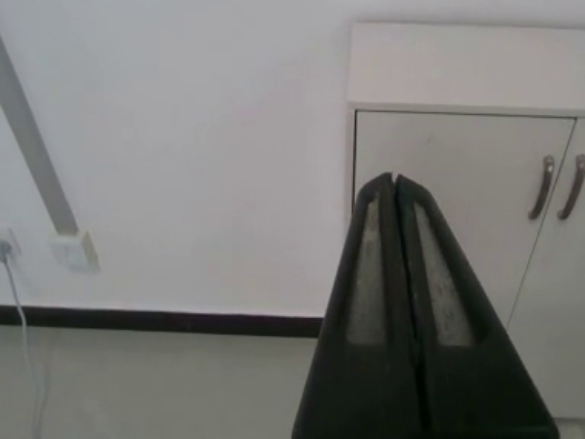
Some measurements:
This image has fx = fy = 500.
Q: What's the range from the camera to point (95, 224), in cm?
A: Point (95, 224) appears at a camera distance of 97.5 centimeters.
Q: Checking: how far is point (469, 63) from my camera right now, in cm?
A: Seen from the camera, point (469, 63) lies at a depth of 54.9 centimeters.
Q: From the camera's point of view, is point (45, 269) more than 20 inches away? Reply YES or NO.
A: YES
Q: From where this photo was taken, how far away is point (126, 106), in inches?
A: Seen from the camera, point (126, 106) lies at a depth of 31.9 inches.
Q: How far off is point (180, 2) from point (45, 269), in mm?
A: The vector from point (45, 269) to point (180, 2) has a length of 642 millimeters.
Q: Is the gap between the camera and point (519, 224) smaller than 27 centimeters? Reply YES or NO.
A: NO
